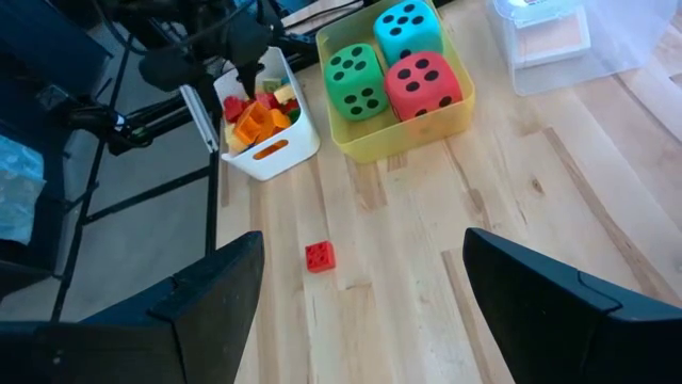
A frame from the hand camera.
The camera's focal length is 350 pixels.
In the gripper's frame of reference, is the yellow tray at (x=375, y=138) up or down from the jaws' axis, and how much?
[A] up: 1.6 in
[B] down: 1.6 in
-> B
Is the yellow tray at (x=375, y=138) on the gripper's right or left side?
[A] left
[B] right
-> B
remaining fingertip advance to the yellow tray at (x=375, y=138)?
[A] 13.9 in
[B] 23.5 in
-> A
